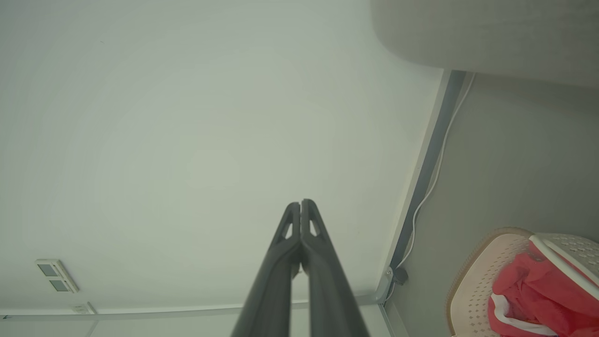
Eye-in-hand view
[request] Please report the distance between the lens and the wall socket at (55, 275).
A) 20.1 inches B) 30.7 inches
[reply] B)
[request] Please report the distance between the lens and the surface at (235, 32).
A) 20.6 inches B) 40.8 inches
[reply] A)
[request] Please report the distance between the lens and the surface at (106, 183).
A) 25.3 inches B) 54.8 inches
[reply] A)
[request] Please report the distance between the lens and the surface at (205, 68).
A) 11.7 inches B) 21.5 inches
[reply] B)
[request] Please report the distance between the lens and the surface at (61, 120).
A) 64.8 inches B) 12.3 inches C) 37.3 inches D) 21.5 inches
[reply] D)
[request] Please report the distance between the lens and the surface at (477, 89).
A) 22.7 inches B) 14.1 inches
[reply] A)
